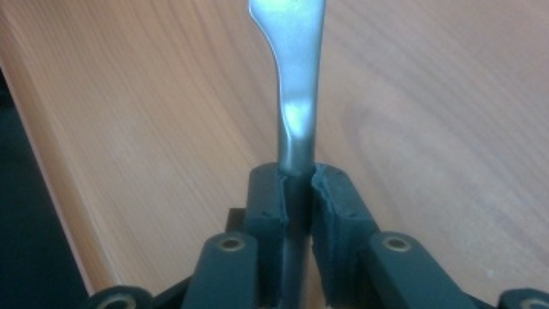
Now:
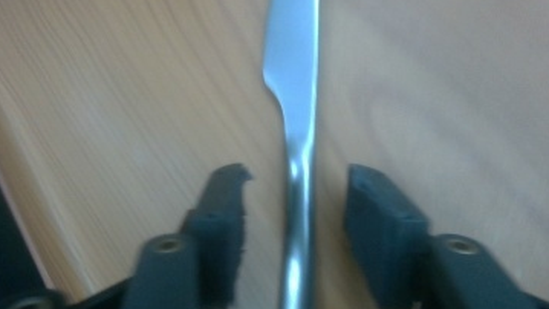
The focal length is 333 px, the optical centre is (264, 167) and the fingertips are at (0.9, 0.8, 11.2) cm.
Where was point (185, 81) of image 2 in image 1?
[202, 107]
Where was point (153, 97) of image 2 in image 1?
[176, 121]
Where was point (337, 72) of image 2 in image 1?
[329, 99]
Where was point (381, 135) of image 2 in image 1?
[367, 152]
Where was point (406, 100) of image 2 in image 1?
[388, 123]
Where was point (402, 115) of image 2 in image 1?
[386, 136]
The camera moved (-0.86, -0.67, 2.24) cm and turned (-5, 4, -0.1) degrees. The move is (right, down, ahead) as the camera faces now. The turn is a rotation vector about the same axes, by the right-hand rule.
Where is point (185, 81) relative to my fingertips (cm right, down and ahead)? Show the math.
Same point in image 1: (202, 107)
Lens distortion: small
Corrected for the turn = (202, 107) rotated by (5, -4, 0.1) degrees = (176, 75)
Shift in x = 176 − 185 = -9 px, too small to triangulate
Estimated depth ≈ 13.9 cm
Right of the camera = (x − centre x) × depth / focal length = (185 − 264) × 13.9 / 333 = -3.3 cm
Down from the camera = (y − centre y) × depth / focal length = (81 − 167) × 13.9 / 333 = -3.6 cm
From the fingertips = (right, down, depth) − fingertips = (-3.3, -3.6, 13.9) − (0.9, 0.8, 11.2) = (-4.2, -4.4, 2.7) cm
Would closing now pinch that exact spot? no
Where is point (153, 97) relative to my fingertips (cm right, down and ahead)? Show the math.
Same point in image 1: (176, 121)
Lens distortion: small
Corrected for the turn = (176, 121) rotated by (5, -4, 0.1) degrees = (149, 89)
Shift in y = 89 − 97 = -8 px, too small to triangulate
Estimated depth ≈ 14.1 cm
Right of the camera = (x − centre x) × depth / focal length = (153 − 264) × 14.1 / 333 = -4.7 cm
Down from the camera = (y − centre y) × depth / focal length = (97 − 167) × 14.1 / 333 = -3.0 cm
From the fingertips = (right, down, depth) − fingertips = (-4.7, -3.0, 14.1) − (0.9, 0.8, 11.2) = (-5.6, -3.8, 2.9) cm
Would closing now pinch that exact spot? no
